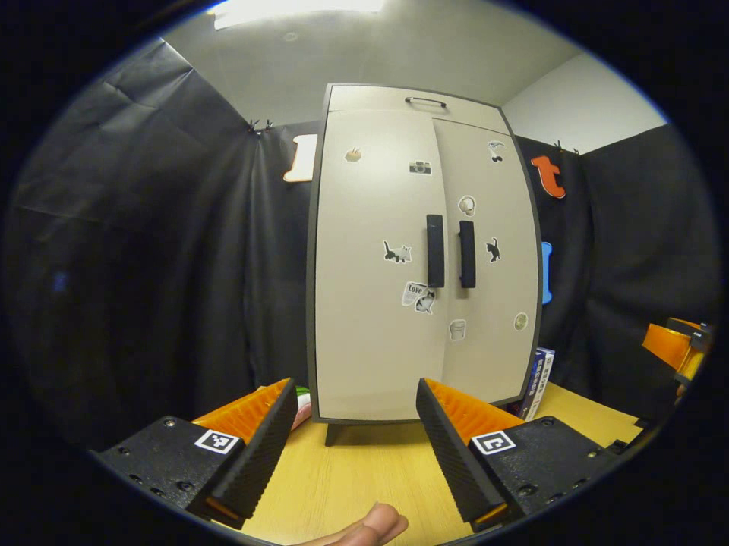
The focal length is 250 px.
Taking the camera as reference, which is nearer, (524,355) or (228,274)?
(524,355)

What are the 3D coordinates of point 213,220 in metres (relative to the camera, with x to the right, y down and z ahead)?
(-0.558, -0.225, 0.757)

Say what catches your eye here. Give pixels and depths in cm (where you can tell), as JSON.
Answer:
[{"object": "wooden table", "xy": [360, 469]}, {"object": "box", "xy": [534, 382], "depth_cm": 42.3}, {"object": "beige shoe cabinet", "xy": [404, 266]}]

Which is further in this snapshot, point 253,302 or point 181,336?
point 253,302

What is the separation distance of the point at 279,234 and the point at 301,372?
66.2 centimetres

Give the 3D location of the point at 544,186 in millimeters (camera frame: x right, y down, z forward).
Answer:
(868, -477, 858)

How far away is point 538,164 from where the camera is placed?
858 mm

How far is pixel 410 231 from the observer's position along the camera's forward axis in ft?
1.472

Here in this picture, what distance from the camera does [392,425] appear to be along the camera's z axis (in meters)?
0.512

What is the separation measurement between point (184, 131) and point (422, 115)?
0.719 m

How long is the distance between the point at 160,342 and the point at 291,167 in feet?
3.120

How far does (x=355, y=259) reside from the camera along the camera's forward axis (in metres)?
0.452

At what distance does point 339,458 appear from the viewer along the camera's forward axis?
377 millimetres

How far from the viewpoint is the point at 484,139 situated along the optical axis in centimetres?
46.6

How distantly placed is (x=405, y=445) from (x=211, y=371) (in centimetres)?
69.3

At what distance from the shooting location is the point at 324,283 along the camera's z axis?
0.452m

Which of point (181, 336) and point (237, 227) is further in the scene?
point (237, 227)

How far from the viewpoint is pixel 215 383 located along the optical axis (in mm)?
674
